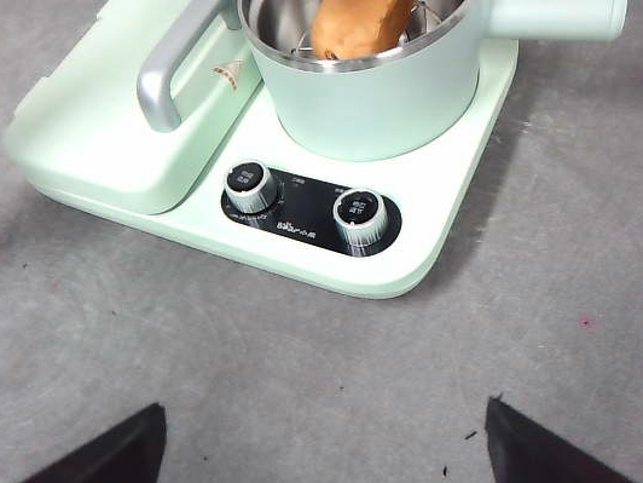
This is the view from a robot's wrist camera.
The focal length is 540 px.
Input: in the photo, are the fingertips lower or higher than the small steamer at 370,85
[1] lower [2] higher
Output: 1
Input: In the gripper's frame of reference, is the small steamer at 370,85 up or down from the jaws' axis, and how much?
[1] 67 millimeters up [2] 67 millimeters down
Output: 1
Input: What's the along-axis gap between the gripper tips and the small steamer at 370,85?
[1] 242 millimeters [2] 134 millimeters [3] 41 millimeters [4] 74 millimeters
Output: 1
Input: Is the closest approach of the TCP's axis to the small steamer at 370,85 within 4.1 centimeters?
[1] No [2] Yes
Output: 1
